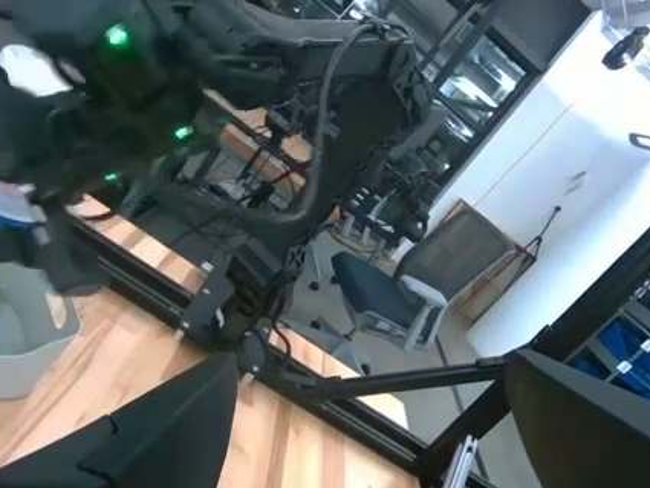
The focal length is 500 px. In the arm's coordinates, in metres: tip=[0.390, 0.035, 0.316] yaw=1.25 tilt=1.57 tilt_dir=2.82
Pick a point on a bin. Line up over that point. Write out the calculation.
Bin: pixel (11, 360)
Going straight down, the gripper lands: below the image
Gap right in the image ~ -0.134 m
Gap up in the image ~ 0.246 m
Image right, in the arm's axes = (cos(yaw), sin(yaw)) = (cos(1.25), sin(1.25)) = (0.315, 0.949)
Image up, in the arm's axes = (-sin(yaw), cos(yaw)) = (-0.949, 0.315)
Move = gap right * image right + gap up * image up = -0.134 * (0.315, 0.949) + 0.246 * (-0.949, 0.315) = (-0.276, -0.050) m
Target = tip + move = (0.390, 0.035) + (-0.276, -0.050) = (0.114, -0.015) m
Distance to move = sqrt((-0.276)**2 + (-0.050)**2) = 0.280 m
Already lined up (within 0.02 m)? 0.280 >= 0.02, so no
